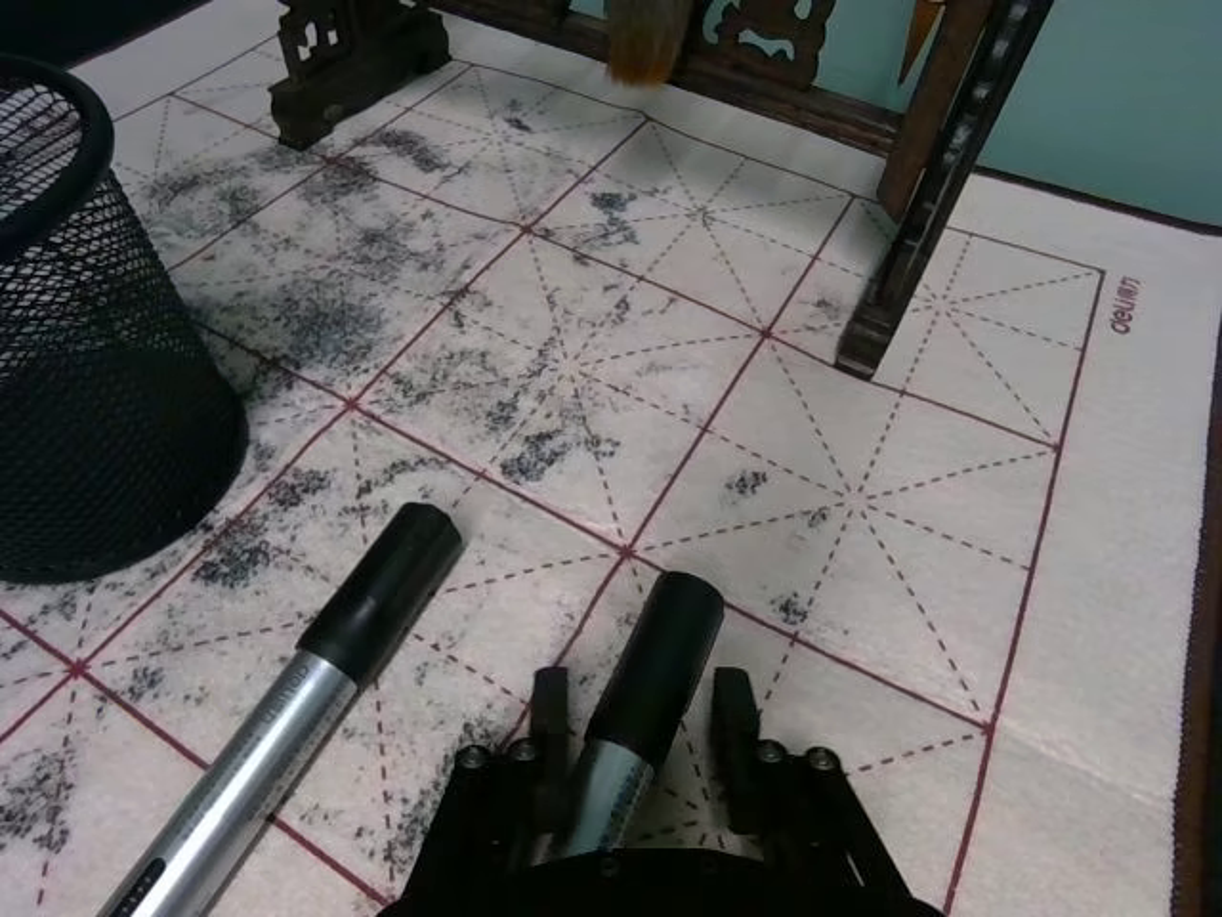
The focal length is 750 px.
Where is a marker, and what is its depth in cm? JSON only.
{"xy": [367, 619], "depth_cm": 17.9}
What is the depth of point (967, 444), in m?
0.235
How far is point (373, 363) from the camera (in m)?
0.248
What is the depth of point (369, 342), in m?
0.254
